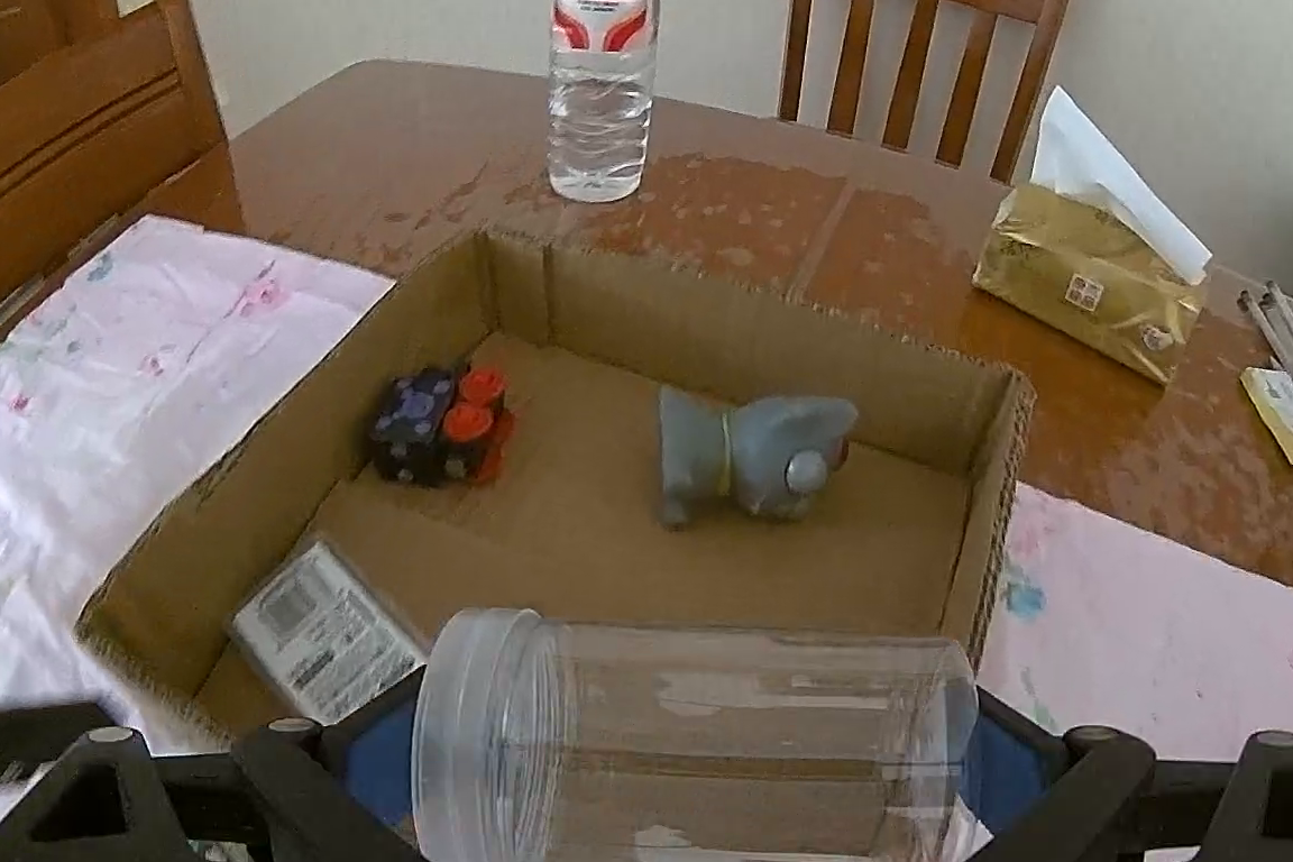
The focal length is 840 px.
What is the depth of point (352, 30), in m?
1.347
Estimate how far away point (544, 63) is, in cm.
128.5
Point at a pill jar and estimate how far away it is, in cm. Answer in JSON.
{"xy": [615, 766], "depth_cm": 11.4}
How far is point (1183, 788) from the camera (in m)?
0.080
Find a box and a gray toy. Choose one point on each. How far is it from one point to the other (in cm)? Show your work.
Box: at (896, 552), depth ≈ 32.5 cm
Gray toy: at (771, 456), depth ≈ 29.8 cm
Gap in the image plane ≈ 6.4 cm
Depth gap = 32.5 - 29.8 = 2.7 cm
Distance = sqrt(gap in the image plane^2 + depth gap^2) = sqrt(6.4^2 + 2.7^2) = 6.9 cm
